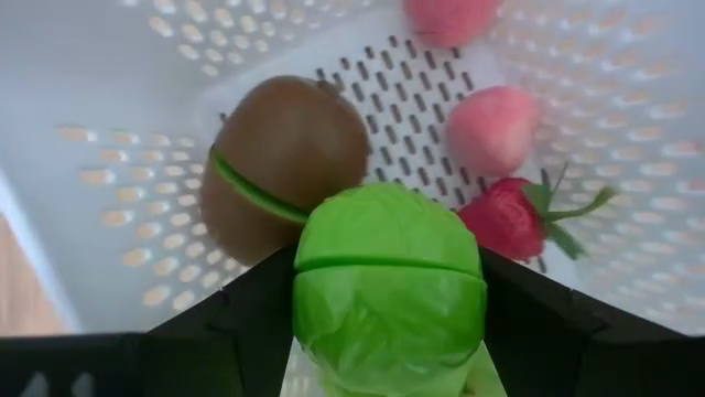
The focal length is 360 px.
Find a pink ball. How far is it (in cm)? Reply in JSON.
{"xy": [496, 119], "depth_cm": 12.4}
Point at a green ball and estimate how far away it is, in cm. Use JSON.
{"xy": [390, 287], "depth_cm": 7.3}
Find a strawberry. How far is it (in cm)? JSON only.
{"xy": [508, 216], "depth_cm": 12.6}
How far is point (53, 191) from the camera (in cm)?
7.7
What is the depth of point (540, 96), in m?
0.135
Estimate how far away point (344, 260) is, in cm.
7.7
